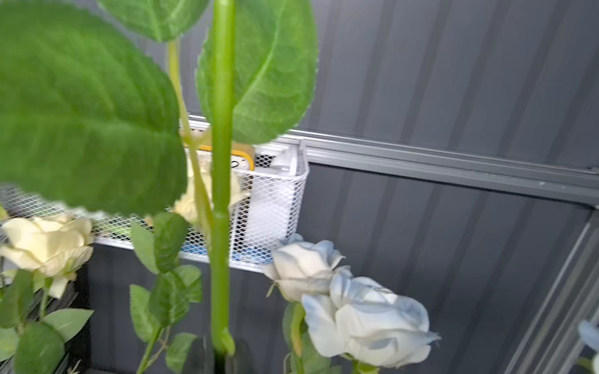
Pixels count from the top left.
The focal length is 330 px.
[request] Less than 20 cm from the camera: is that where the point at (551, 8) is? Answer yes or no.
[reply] No.
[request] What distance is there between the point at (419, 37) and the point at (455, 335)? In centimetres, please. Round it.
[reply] 42 cm.
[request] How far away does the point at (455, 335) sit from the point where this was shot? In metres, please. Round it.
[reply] 0.58 m.
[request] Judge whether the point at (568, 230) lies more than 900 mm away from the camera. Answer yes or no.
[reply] No.
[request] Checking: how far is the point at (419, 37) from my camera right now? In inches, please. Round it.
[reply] 16 in.
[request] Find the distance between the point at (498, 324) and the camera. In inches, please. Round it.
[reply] 23 in.
